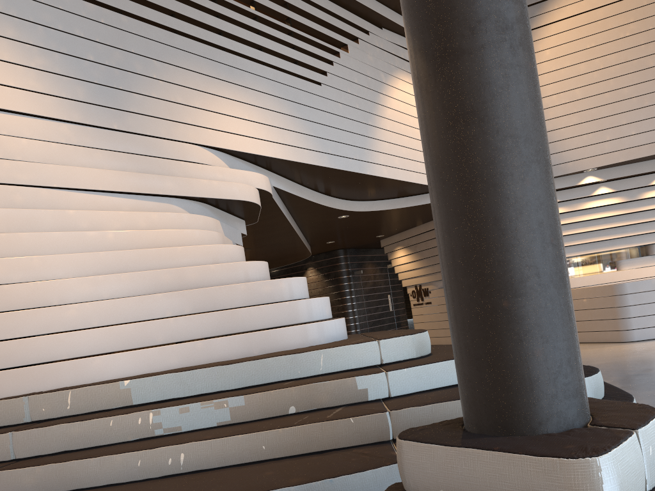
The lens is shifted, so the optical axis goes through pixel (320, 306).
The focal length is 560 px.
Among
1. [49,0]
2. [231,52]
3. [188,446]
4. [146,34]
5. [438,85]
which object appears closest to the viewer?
[438,85]

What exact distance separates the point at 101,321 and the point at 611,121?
316 inches

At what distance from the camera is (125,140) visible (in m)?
4.72

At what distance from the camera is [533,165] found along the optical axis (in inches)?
63.6

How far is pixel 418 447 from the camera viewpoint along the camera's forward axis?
1.71 metres

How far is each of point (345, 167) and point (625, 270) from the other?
18.0ft

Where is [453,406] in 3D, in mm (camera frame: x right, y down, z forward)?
(741, 561, 3147)

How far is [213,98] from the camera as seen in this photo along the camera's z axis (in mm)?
5550

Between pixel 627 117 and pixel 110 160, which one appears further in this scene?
pixel 627 117

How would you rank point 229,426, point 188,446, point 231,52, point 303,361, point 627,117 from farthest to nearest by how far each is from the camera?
point 627,117, point 231,52, point 303,361, point 229,426, point 188,446

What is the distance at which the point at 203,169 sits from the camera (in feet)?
17.5

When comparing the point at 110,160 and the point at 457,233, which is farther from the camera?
the point at 110,160

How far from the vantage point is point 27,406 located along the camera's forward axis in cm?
339

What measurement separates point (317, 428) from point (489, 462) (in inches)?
65.7

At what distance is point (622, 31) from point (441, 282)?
227 inches

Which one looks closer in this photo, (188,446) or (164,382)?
(188,446)

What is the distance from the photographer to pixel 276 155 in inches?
243

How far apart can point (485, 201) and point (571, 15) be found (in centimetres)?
876

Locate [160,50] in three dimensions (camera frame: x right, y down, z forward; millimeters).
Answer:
(-1456, -2323, 5108)

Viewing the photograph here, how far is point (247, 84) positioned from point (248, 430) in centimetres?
417

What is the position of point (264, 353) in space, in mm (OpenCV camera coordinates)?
(-390, 323, 3899)

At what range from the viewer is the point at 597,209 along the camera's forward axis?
30.2 ft

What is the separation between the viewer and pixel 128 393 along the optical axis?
345 cm
